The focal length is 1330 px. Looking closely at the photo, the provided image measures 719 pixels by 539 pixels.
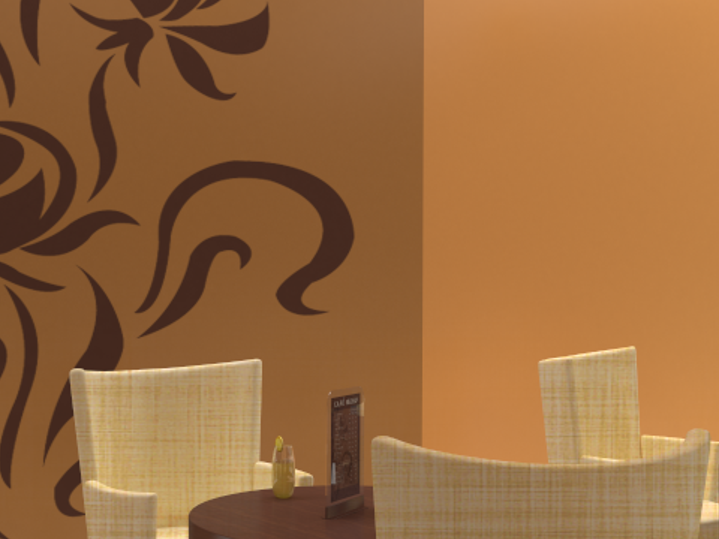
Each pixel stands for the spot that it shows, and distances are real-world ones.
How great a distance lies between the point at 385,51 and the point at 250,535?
2643 mm

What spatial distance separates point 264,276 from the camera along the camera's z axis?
16.9 ft

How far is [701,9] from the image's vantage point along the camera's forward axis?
246 inches

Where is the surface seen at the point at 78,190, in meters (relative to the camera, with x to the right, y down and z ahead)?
(-1.02, -0.29, 4.76)

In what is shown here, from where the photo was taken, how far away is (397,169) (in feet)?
17.8

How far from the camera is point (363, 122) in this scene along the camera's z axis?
211 inches

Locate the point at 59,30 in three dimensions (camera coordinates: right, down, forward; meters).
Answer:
(-1.08, -0.86, 4.72)

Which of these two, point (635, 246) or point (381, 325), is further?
point (635, 246)

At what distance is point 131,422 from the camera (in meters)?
4.36

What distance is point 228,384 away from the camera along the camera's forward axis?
14.8 feet

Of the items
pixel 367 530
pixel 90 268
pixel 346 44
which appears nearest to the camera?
pixel 367 530

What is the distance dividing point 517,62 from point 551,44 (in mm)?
203

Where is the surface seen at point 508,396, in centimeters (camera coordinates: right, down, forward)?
(63, 54, 573)

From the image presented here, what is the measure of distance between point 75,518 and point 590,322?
8.05ft

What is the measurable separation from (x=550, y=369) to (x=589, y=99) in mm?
1635

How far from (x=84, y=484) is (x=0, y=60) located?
157cm

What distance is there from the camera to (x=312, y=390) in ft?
17.2

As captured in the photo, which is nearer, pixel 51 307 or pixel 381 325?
pixel 51 307

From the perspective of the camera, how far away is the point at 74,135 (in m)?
4.75

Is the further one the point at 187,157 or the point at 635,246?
the point at 635,246

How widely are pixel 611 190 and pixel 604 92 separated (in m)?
0.44

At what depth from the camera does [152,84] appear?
4.90m

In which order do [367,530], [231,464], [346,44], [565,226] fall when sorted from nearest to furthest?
[367,530]
[231,464]
[346,44]
[565,226]
